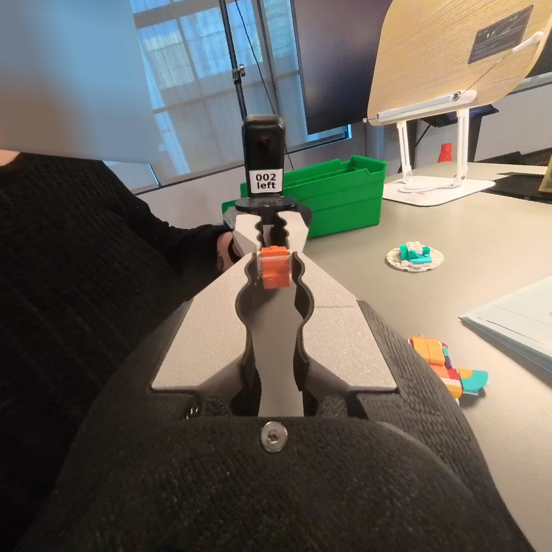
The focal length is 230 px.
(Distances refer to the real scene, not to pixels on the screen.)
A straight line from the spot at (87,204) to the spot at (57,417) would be 0.194 m long.
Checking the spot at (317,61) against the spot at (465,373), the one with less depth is the spot at (465,373).
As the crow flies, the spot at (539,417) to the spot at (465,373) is 0.037 m.
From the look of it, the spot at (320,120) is 1.316 m from the camera.
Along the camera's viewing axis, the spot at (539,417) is 0.136 m out.
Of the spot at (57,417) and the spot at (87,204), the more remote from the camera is the spot at (87,204).
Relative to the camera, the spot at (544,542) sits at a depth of 0.100 m.
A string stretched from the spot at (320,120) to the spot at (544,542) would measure 1.580 m.
